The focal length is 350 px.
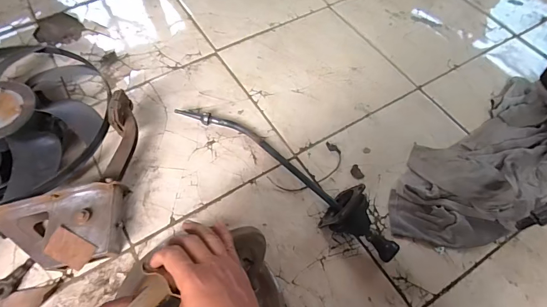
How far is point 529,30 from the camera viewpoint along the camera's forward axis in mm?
974

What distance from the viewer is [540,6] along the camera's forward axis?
100.6 cm

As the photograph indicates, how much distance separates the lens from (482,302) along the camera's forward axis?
0.662 meters

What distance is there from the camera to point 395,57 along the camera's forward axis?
3.140ft

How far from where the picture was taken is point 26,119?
72.9cm

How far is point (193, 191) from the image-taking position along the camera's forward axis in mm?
763

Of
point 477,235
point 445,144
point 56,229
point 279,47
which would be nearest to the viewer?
point 56,229

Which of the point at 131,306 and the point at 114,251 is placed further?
the point at 114,251

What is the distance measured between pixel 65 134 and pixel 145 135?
17.9cm

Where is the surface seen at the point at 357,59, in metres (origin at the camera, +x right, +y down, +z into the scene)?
(0.229, -0.257, 0.941)

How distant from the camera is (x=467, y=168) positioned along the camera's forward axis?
743 mm

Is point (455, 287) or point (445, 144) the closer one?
point (455, 287)

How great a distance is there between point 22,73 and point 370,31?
0.944 meters

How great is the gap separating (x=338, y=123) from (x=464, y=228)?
0.351 metres

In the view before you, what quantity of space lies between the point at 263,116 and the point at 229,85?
0.133 metres

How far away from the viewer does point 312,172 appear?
79.1 cm

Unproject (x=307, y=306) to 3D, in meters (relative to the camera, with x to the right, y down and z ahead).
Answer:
(0.064, 0.293, 0.661)

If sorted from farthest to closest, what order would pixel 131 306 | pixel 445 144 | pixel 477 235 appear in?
pixel 445 144, pixel 477 235, pixel 131 306

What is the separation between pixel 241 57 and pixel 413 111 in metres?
0.472

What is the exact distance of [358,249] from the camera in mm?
709

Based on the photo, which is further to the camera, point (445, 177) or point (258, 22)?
point (258, 22)

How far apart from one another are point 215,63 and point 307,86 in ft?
0.839

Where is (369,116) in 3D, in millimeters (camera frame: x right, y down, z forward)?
(238, -92, 862)
